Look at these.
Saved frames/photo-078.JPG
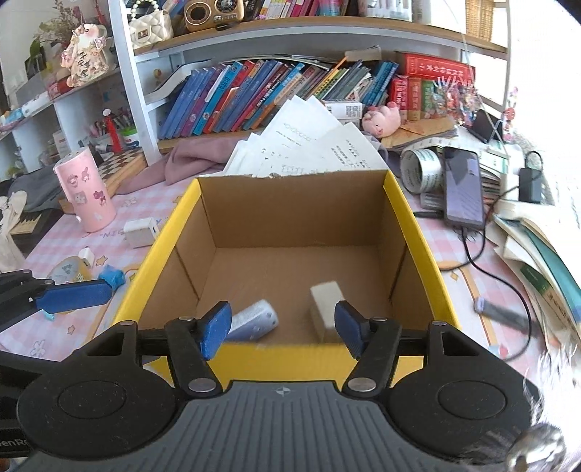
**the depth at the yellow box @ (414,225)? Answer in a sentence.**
From the look of it, the yellow box @ (414,225) is 0.217 m from the camera.

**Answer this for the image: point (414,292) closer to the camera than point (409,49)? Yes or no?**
Yes.

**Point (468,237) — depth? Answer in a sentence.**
Point (468,237) lies at roughly 0.358 m from the camera.

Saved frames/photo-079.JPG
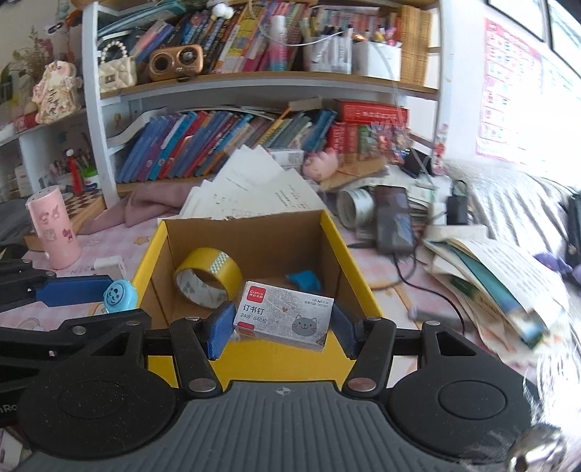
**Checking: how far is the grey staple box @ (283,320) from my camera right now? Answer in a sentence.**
From the viewpoint of this photo, the grey staple box @ (283,320) is 0.140 m away.

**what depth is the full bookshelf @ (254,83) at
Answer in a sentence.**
Relative to the camera, the full bookshelf @ (254,83) sits at a depth of 0.623 m.

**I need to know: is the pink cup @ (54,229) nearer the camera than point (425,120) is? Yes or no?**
Yes.

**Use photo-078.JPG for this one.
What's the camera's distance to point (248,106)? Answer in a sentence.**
Along the camera's viewing axis, point (248,106) is 0.634 m out.

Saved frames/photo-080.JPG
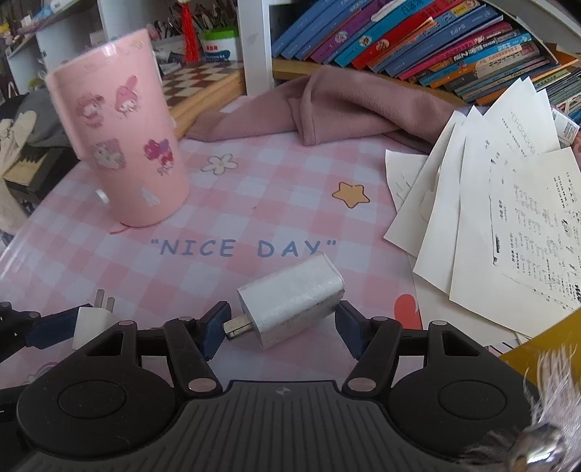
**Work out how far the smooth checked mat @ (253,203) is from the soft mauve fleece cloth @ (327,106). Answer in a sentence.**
As the crow flies, the smooth checked mat @ (253,203) to the soft mauve fleece cloth @ (327,106) is 0.165 m.

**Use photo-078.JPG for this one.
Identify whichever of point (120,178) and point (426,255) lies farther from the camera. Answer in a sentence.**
Between point (120,178) and point (426,255), the more distant from the lens is point (120,178).

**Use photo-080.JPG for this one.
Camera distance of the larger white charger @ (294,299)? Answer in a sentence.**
The z-distance from the camera to the larger white charger @ (294,299) is 0.114 m.

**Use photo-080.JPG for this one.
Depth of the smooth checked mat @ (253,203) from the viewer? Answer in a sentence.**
Relative to the camera, the smooth checked mat @ (253,203) sits at a depth of 0.243 m.

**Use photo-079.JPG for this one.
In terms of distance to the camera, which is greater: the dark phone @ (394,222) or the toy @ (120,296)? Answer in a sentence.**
As for the dark phone @ (394,222) and the toy @ (120,296), the farther away is the dark phone.

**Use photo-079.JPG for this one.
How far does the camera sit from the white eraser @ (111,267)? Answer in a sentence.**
The distance between the lens and the white eraser @ (111,267) is 0.399 m.

